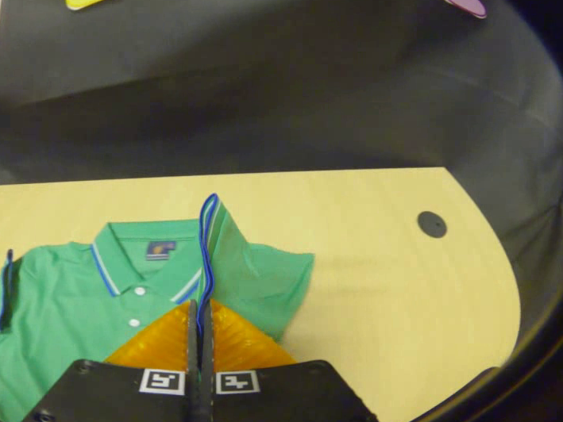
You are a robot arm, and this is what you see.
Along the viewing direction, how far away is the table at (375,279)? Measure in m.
~0.280 meters

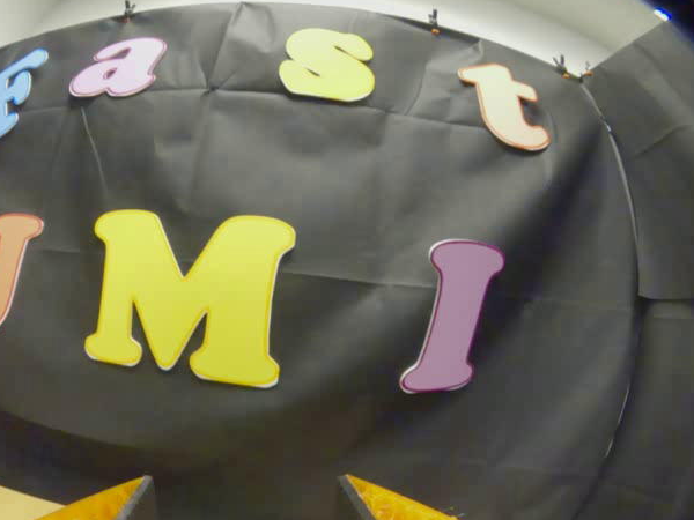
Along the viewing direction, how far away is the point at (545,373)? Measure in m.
~0.680 meters

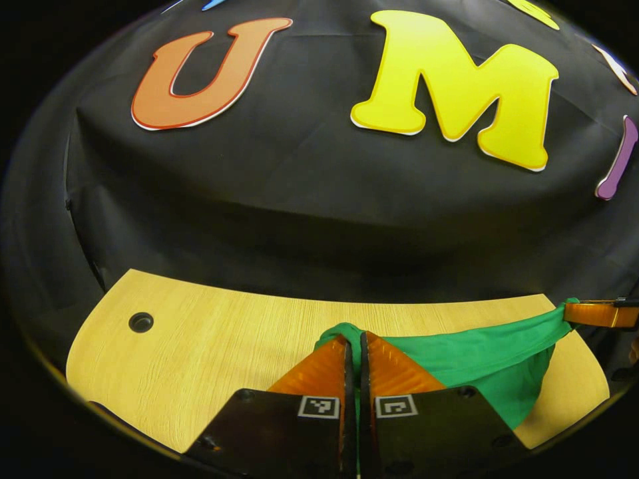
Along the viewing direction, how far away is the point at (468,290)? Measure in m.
~0.302 meters

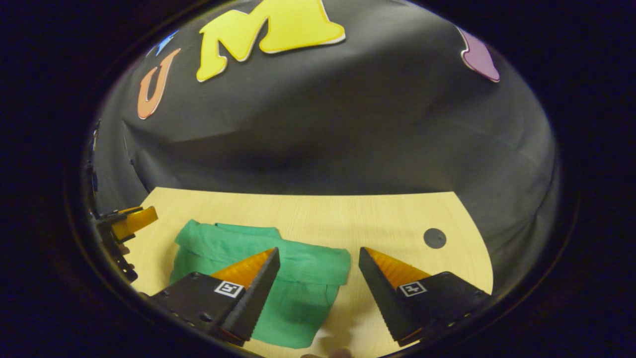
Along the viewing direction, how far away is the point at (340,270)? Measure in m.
~0.214 meters

